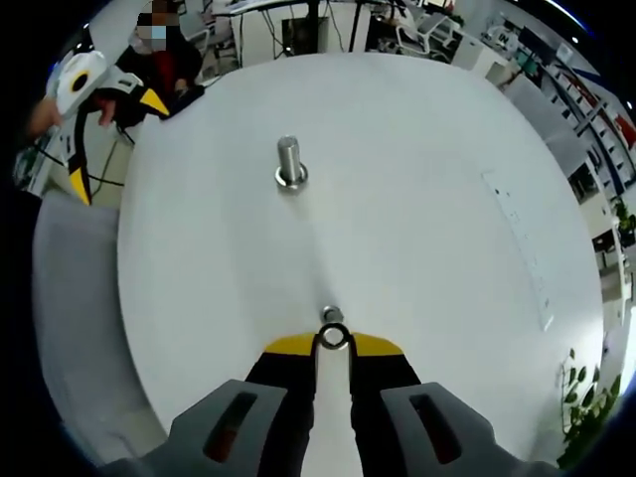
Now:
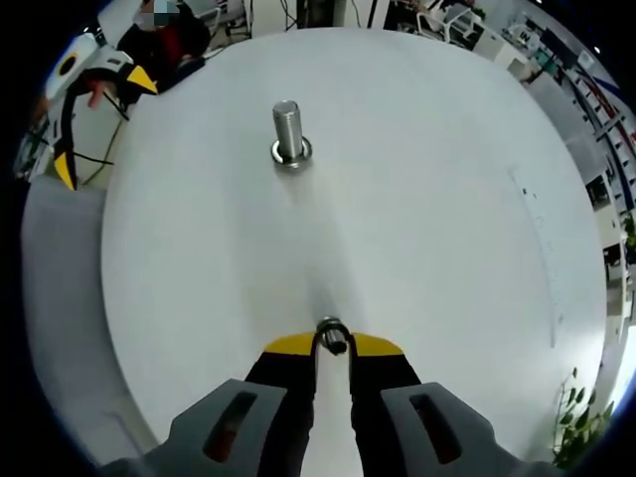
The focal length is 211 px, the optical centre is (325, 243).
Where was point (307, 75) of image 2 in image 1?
[300, 103]
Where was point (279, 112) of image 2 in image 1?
[283, 145]
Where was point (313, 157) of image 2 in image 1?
[309, 179]
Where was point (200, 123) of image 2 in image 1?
[207, 148]
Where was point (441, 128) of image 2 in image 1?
[419, 146]
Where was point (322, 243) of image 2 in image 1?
[320, 250]
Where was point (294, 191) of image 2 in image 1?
[295, 209]
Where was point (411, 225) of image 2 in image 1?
[393, 231]
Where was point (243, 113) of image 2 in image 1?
[246, 140]
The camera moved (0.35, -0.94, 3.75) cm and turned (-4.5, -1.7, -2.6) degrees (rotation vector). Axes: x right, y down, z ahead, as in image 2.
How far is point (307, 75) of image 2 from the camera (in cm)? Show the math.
In image 1: (300, 103)
Lens distortion: too large to triangulate
Depth ≈ 22.3 cm
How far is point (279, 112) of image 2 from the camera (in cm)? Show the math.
In image 1: (283, 145)
Lens distortion: too large to triangulate
Depth ≈ 12.0 cm
